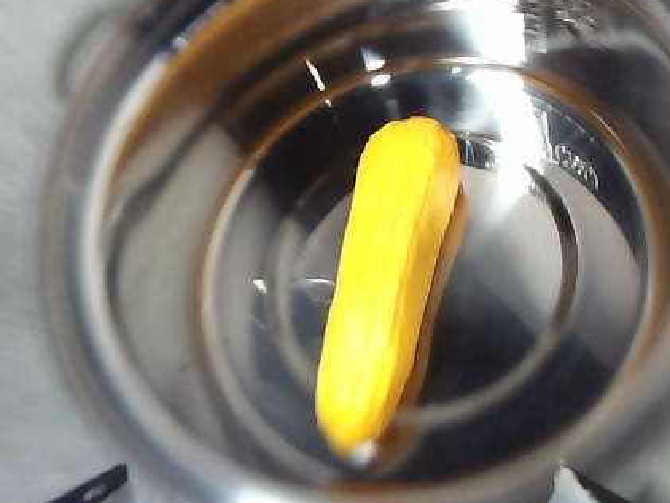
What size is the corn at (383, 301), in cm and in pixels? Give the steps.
Actual span ≈ 13.4 cm
Opposite edges: (352, 454), (421, 117)
Apparent span = √((421 − 352)² + (454 − 117)²) = 344 px
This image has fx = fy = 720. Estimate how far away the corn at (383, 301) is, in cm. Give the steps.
Depth = focal length × actual span ÷ apparent span = 720 × 13.4 ÷ 344 = 28.0 cm
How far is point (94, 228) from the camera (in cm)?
25.2
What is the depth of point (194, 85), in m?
0.269
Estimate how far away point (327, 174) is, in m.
0.309
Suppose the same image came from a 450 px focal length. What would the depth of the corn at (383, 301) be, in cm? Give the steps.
Depth = focal length × actual span ÷ apparent span = 450 × 13.4 ÷ 344 = 17.5 cm
